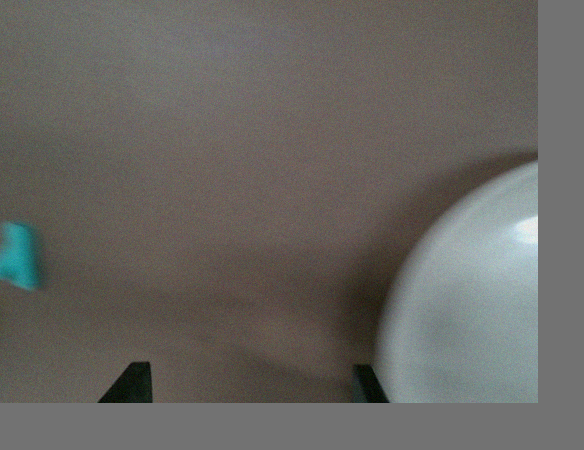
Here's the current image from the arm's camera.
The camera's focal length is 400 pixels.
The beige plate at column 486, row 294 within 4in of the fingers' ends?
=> No
